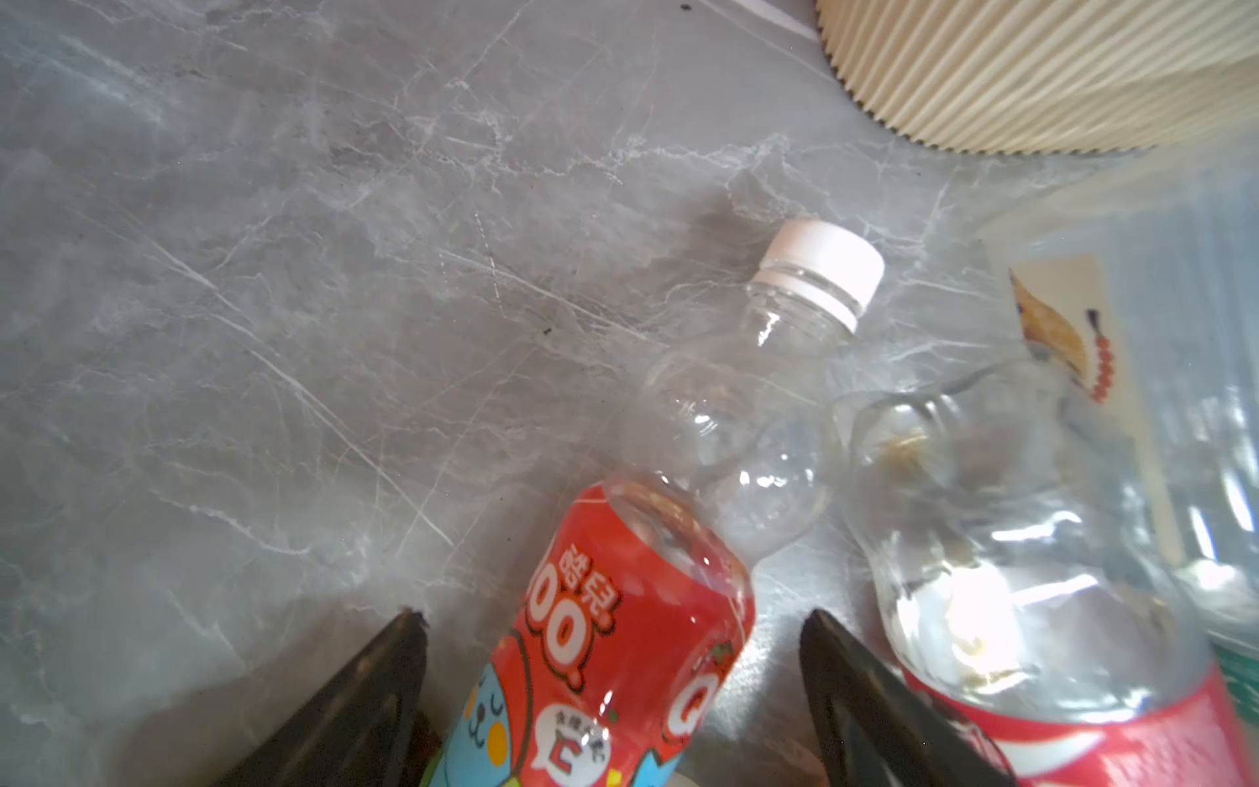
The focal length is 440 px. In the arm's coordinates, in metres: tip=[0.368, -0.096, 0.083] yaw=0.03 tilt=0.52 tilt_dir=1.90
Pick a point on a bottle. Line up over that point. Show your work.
Bottle: at (610, 665)
Spot straight below the gripper: (618, 617)
Offset right in the image ≈ -0.002 m
Offset up in the image ≈ -0.010 m
Image right, in the arm's axes = (cos(yaw), sin(yaw)) = (cos(0.03), sin(0.03)) = (1.000, 0.030)
Image up, in the arm's axes = (-sin(yaw), cos(yaw)) = (-0.030, 1.000)
Move = offset right × image right + offset up × image up = -0.002 × (1.000, 0.030) + (-0.010) × (-0.030, 1.000) = (-0.002, -0.010) m
New position = tip + move = (0.368, -0.096) + (-0.002, -0.010) = (0.366, -0.106) m
Length of the move = √((-0.002)² + (-0.010)²) = 0.010 m
Lined up before the move (within 0.02 m)? 0.010 < 0.02, so yes
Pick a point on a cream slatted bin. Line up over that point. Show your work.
Cream slatted bin: at (972, 75)
Spot straight below the gripper: (618, 617)
Offset right in the image ≈ 0.092 m
Offset up in the image ≈ 0.129 m
Image right, in the arm's axes = (cos(yaw), sin(yaw)) = (cos(0.03), sin(0.03)) = (1.000, 0.030)
Image up, in the arm's axes = (-sin(yaw), cos(yaw)) = (-0.030, 1.000)
Move = offset right × image right + offset up × image up = 0.092 × (1.000, 0.030) + 0.129 × (-0.030, 1.000) = (0.088, 0.132) m
New position = tip + move = (0.368, -0.096) + (0.088, 0.132) = (0.456, 0.036) m
Length of the move = √(0.088² + 0.132²) = 0.159 m
Lined up before the move (within 0.02 m)? 0.159 ≥ 0.02, so no
